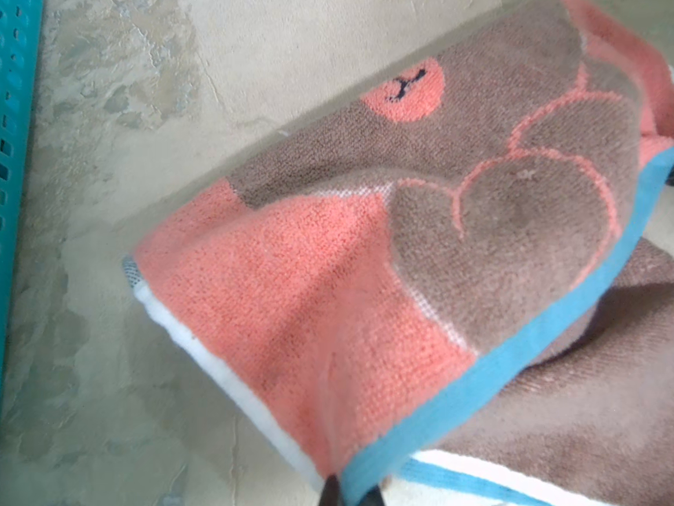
Seen from the camera, pixel (370, 233) lies at a depth of 13.5 cm.
From where the picture was taken, pixel (168, 426) is about 17.0 cm away.
The estimated depth of pixel (52, 434) from the camera is 17.4 cm.
The vector from pixel (199, 113) to pixel (168, 426) has a length of 13.5 cm.
The real-world distance between pixel (52, 434) and pixel (370, 233) is approximately 15.8 cm.
The distance from the camera to pixel (17, 218) comes out to 18.5 cm.
A string stretched from pixel (180, 501) to pixel (201, 153) would measure 14.2 cm.
